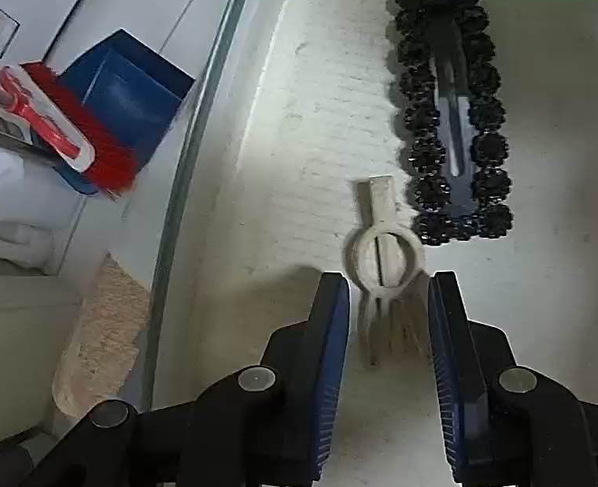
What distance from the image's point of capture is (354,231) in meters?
0.140

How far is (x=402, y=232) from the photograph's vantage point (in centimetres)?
13.4

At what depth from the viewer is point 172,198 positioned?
0.117 meters

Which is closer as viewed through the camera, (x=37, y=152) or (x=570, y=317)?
(x=570, y=317)

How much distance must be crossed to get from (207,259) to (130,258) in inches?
1.56

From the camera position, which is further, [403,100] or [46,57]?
[46,57]

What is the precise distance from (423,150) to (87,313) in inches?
5.08

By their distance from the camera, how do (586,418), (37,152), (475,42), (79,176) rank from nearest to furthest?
(586,418), (475,42), (37,152), (79,176)

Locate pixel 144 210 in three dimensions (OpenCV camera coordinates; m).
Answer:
(-0.054, -0.010, 0.164)

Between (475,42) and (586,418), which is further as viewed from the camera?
(475,42)

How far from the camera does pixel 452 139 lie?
129 millimetres

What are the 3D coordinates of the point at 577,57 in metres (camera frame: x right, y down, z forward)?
(0.089, -0.058, 0.129)

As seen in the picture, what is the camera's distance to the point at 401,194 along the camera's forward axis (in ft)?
0.450

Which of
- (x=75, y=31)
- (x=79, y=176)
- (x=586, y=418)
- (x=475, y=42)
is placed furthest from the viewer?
(x=75, y=31)

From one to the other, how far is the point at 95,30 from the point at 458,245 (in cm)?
86.4

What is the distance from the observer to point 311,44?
0.471ft

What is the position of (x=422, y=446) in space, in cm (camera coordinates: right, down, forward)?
(3.5, 6.3, 13.6)

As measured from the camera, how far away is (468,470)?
0.065 meters

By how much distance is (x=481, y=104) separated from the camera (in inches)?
5.02

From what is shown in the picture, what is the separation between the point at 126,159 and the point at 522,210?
2.082ft

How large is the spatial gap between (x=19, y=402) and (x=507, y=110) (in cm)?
82.9

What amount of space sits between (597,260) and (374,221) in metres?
0.070

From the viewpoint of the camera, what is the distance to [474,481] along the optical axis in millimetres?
66
